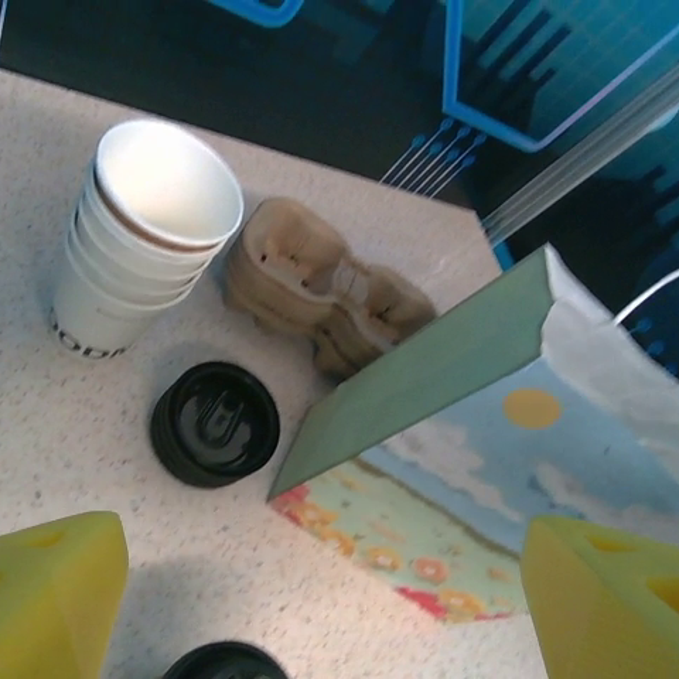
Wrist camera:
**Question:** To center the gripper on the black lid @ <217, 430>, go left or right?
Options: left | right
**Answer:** left

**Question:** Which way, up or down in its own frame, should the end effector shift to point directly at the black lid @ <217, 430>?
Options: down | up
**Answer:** down

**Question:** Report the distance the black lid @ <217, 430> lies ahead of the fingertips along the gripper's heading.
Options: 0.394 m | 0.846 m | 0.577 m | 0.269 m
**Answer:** 0.269 m

